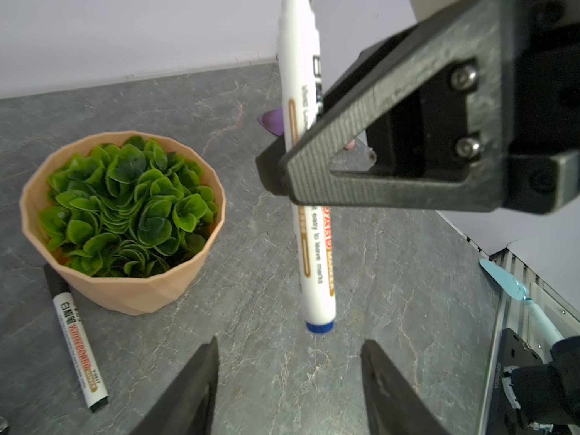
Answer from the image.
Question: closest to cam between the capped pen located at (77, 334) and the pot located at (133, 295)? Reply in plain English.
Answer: The nearer to the camera, of the capped pen located at (77, 334) and the pot located at (133, 295), is the pot.

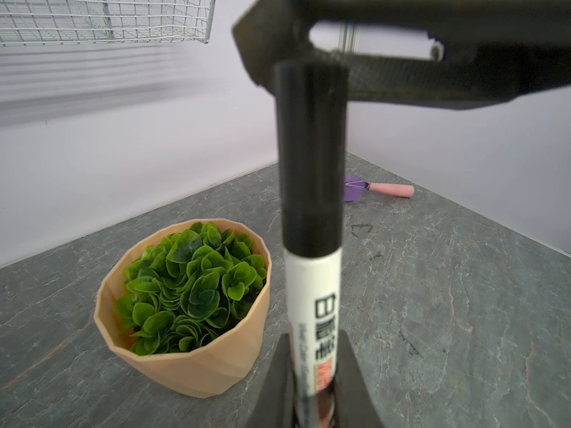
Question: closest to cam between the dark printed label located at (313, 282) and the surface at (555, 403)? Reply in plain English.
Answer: The nearer to the camera, of the dark printed label located at (313, 282) and the surface at (555, 403), is the dark printed label located at (313, 282).

